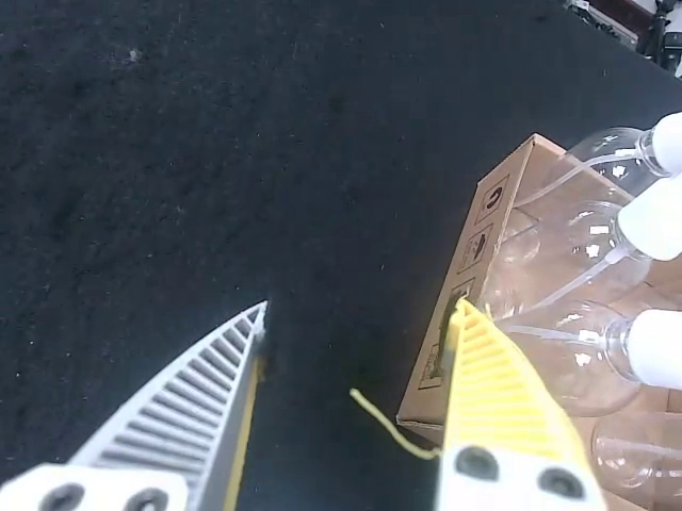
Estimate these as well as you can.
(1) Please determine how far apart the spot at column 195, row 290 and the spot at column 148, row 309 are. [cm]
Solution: 2.2 cm
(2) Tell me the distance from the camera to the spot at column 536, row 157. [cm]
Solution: 24.4 cm
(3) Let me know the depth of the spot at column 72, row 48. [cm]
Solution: 25.3 cm
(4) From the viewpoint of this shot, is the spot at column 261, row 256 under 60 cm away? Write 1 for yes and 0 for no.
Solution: 1
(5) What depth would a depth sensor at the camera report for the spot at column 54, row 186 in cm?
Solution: 22.4 cm
